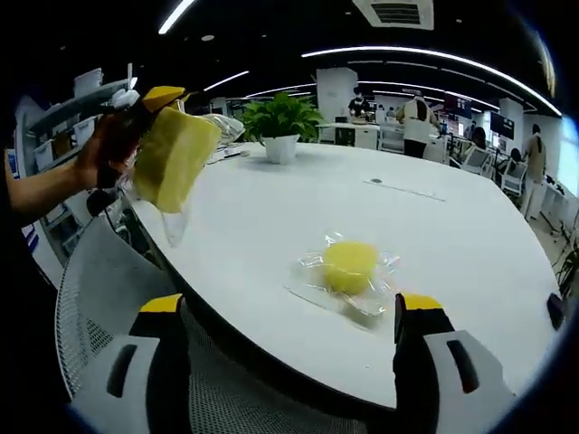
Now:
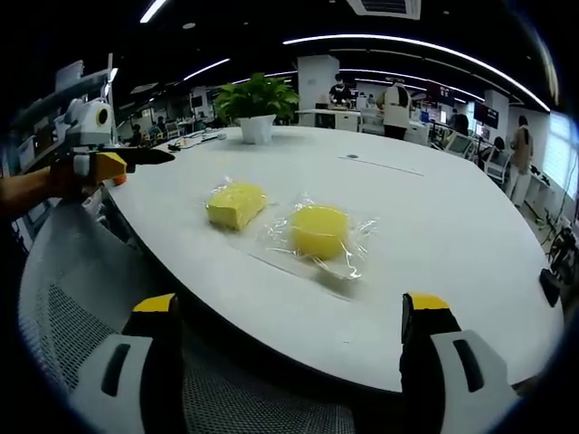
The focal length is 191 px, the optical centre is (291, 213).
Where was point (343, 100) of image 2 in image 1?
[362, 113]
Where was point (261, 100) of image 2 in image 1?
[286, 121]
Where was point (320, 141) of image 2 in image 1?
[344, 162]
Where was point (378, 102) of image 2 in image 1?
[398, 116]
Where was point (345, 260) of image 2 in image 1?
[370, 296]
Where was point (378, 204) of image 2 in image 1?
[402, 236]
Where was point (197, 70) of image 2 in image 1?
[217, 81]
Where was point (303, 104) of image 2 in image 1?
[323, 117]
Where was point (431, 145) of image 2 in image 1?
[449, 160]
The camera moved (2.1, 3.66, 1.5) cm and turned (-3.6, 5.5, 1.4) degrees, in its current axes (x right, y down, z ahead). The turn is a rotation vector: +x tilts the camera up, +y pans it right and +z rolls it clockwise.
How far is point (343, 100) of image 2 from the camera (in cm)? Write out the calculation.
In image 1: (362, 113)
Lens distortion: too large to triangulate
Depth by eye ≈ 339.4 cm
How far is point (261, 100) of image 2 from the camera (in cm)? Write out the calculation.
In image 1: (286, 121)
Lens distortion: too large to triangulate
Depth by eye ≈ 67.6 cm
